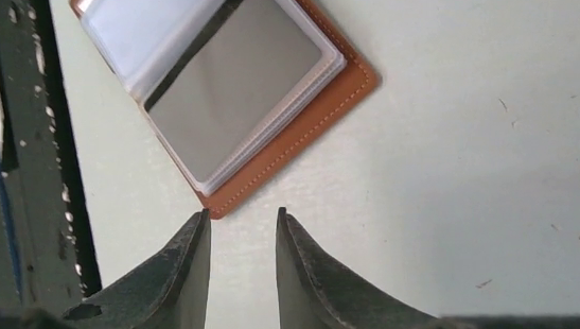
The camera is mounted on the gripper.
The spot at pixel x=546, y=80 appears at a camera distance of 17.5 centimetres.
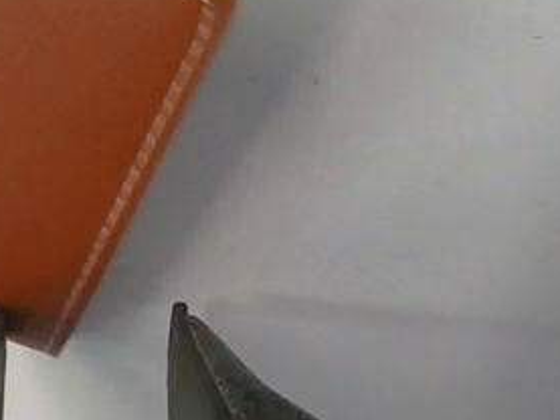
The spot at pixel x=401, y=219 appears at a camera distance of 15.8 centimetres.
